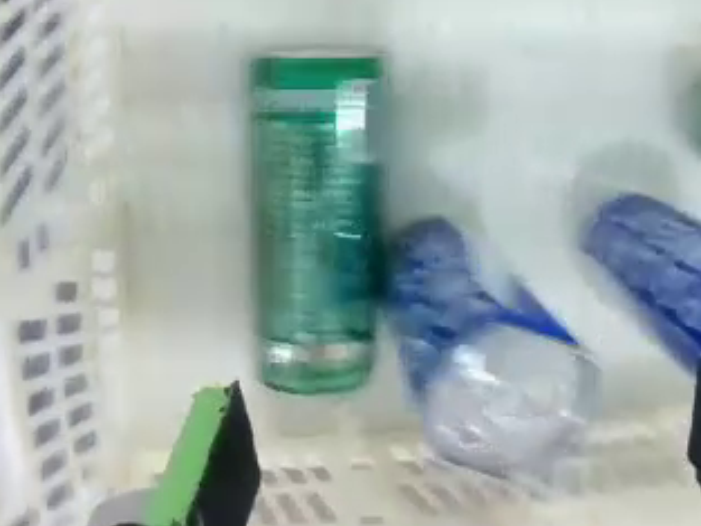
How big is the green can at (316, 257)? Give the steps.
Physical span ~ 12.9 cm
Opposite edges: (316, 52), (316, 392)
Span in the image = 392 - 52 = 340 px
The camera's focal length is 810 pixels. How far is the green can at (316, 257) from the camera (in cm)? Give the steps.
Distance = focal length * physical span / span in the image = 810 * 12.9 / 340 = 30.7 cm
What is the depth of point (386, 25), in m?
0.325
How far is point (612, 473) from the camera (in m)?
0.335
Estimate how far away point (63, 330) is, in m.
0.257
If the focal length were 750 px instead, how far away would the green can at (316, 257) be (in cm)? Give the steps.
Distance = focal length * physical span / span in the image = 750 * 12.9 / 340 = 28.5 cm
